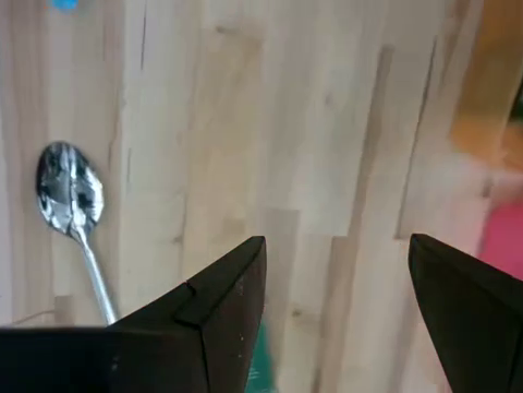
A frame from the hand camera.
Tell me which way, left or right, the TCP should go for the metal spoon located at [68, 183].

left

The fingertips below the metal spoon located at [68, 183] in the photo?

yes

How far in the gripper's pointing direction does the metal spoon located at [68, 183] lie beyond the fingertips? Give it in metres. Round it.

0.13

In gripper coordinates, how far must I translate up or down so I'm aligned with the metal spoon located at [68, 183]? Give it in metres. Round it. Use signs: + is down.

0.02

